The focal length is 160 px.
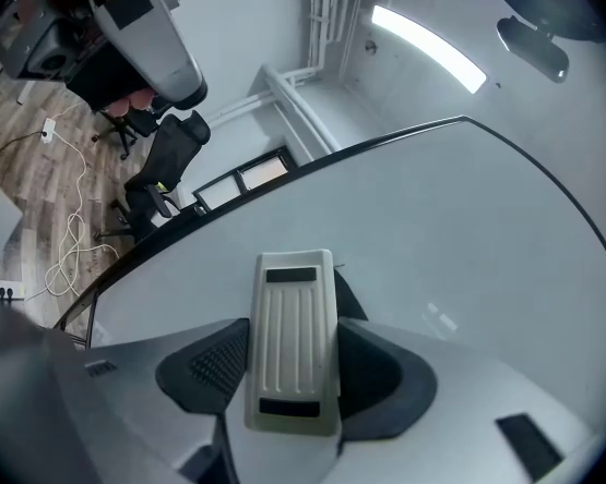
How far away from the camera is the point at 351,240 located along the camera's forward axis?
0.141 metres

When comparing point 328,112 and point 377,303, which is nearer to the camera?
point 377,303

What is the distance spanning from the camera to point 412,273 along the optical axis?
114mm

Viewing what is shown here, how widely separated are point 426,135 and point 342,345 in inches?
11.56

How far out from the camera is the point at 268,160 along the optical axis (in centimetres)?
226.9

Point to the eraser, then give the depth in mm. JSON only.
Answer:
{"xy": [290, 339], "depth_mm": 84}

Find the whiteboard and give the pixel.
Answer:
(453, 225)

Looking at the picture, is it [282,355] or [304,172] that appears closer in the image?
[282,355]

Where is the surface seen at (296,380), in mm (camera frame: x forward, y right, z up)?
(75, -2, -76)

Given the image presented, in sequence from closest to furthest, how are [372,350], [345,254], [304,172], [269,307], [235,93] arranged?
1. [372,350]
2. [269,307]
3. [345,254]
4. [304,172]
5. [235,93]

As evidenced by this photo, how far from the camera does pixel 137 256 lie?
19.5 cm

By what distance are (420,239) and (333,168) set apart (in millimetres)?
132

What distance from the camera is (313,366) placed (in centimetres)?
7.8

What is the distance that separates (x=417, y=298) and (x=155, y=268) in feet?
0.971

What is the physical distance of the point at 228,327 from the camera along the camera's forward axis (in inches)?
2.90

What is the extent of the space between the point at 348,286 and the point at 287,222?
8.7 cm

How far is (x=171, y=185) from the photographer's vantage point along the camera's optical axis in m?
1.048

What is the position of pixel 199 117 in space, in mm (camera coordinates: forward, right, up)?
(892, -734, 909)

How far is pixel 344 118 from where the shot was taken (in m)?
1.933
